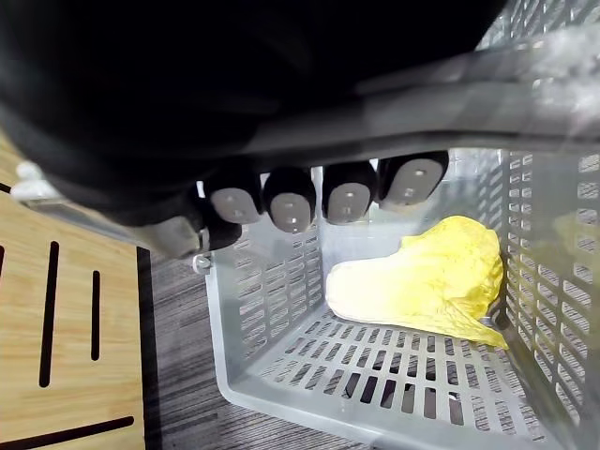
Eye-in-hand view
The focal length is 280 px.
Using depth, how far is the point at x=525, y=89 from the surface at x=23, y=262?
806 mm
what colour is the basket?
Light grey
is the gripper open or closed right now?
Looks open, nothing held
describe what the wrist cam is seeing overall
The camera looks down past a dark gripper, with several dark fingertips with grey pads across the upper middle of the view. Below it is a plastic basket with slotted sides and floor, holding a leafy vegetable that looks like a Chinese cabbage. To the left is a light wooden surface with dark slots, next to a dark grey streaked surface.
